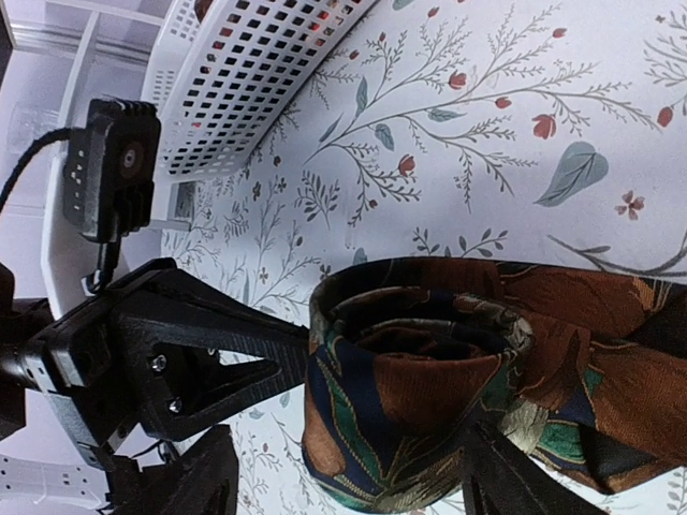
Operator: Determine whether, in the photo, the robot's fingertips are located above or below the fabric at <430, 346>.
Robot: Below.
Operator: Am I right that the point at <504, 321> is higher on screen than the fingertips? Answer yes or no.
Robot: Yes.
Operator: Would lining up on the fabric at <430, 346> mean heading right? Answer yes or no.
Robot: Yes.
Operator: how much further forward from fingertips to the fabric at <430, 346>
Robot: Approx. 31mm.
